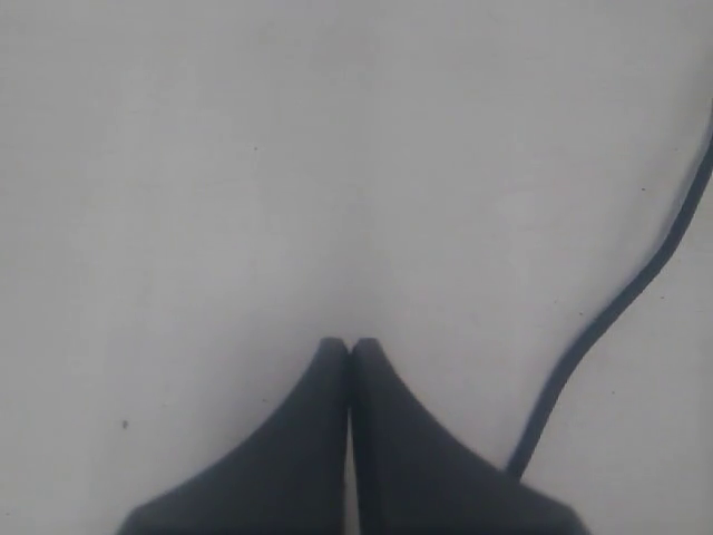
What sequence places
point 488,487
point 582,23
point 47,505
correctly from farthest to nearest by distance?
point 582,23 > point 47,505 > point 488,487

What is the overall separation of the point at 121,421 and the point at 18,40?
0.622 ft

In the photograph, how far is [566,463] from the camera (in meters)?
0.257

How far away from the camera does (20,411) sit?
23.6 cm

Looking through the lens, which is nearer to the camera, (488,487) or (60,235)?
(488,487)

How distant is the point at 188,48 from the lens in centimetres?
27.8

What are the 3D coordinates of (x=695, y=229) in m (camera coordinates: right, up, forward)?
(0.179, 0.007, 0.291)

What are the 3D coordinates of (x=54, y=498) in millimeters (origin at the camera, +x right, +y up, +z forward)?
(-125, -107, 231)

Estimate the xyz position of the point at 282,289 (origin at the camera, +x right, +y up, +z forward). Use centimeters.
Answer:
(-3.4, -2.2, 25.9)

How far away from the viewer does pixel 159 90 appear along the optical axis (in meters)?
0.272

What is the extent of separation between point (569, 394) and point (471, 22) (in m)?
0.199

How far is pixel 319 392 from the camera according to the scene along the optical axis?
92mm

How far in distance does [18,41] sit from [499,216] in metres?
0.252

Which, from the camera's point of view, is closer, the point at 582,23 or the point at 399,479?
the point at 399,479

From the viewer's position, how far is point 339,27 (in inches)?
11.44

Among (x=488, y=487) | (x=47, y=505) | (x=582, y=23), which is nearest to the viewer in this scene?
(x=488, y=487)

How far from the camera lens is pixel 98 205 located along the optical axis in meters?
0.257

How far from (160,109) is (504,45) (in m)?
0.184

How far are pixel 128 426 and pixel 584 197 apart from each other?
0.245m

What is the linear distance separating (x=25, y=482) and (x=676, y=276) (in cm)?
31.8

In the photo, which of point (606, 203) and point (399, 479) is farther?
point (606, 203)

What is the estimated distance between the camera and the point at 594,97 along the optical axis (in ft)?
0.984

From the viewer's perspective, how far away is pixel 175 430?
0.241 m
